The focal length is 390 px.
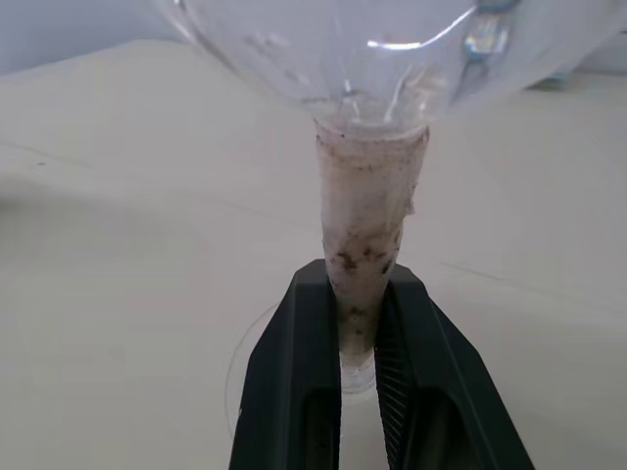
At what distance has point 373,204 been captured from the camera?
0.062 metres

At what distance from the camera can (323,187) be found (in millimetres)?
64

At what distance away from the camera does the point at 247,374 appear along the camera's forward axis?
62 millimetres

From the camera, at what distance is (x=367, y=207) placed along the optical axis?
6.3 centimetres

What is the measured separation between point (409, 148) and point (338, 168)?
0.011 meters

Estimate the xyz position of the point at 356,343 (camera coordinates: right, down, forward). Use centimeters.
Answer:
(1.0, 2.2, 8.0)

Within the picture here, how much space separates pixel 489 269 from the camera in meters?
0.193

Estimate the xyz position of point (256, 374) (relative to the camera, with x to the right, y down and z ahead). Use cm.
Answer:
(-0.8, 2.2, 6.1)

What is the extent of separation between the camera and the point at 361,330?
0.078m

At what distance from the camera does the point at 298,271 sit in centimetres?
8.0

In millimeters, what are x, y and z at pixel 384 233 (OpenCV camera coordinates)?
(13, 0, 66)

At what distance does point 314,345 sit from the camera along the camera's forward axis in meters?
0.062

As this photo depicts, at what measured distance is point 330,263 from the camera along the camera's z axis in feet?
0.237
